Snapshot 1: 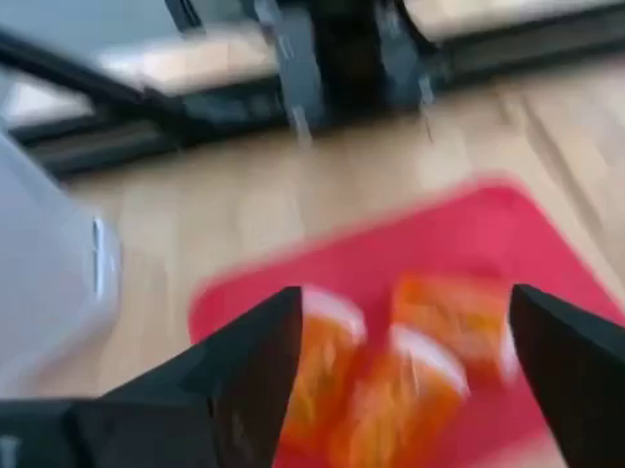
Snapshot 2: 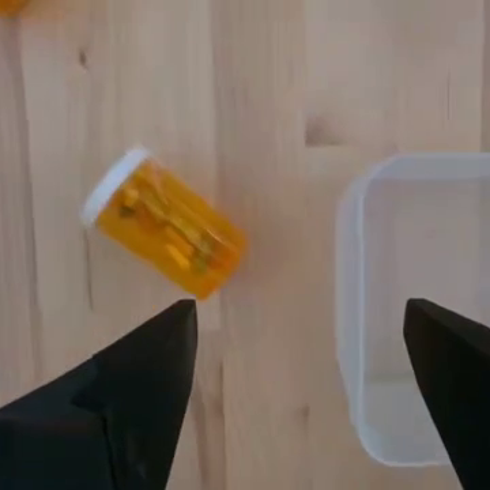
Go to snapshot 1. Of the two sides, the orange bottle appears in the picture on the right.
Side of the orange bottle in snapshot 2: left.
